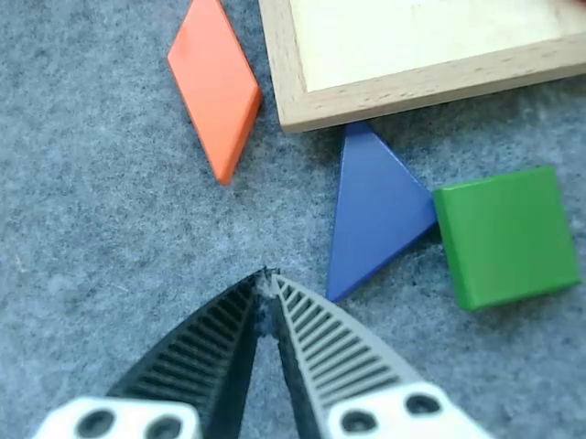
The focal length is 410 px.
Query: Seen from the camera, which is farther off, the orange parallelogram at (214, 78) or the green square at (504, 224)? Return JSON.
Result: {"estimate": "orange parallelogram"}
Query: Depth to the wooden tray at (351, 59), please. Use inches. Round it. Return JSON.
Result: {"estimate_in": 5}
